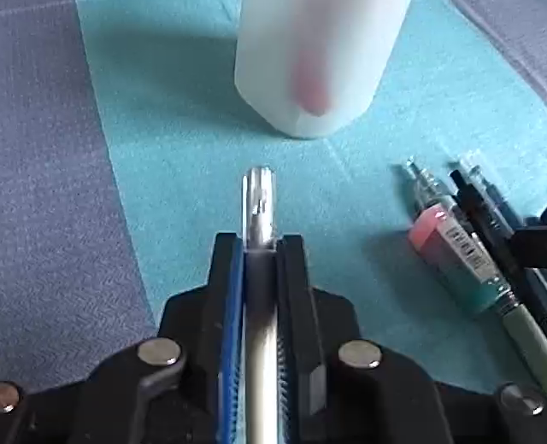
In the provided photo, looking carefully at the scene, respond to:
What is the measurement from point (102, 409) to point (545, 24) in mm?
403

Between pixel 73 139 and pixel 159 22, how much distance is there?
0.321 ft

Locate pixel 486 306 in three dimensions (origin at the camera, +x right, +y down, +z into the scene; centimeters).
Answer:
(8.6, 3.7, 20.2)

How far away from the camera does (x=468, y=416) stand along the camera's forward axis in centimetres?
7.6

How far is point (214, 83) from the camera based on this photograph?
26.0 centimetres

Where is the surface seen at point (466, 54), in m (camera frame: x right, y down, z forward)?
(0.125, -0.103, 0.307)

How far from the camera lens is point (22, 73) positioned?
244 millimetres

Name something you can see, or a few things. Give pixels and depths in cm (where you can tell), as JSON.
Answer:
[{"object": "teal-and-grey tabletop", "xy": [161, 91], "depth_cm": 25.2}, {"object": "white pen", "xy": [261, 382]}]

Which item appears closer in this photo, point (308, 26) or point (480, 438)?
point (480, 438)

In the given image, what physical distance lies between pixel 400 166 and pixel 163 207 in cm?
11.3

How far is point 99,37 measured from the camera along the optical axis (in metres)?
0.268

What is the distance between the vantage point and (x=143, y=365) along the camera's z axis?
0.266ft

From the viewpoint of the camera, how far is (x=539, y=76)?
306mm

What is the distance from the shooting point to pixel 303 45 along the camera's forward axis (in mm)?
204

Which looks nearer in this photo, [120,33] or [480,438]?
[480,438]

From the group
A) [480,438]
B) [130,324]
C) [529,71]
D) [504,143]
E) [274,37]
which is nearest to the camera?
[480,438]

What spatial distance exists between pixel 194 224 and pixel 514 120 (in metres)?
0.192

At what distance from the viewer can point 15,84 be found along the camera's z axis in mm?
239
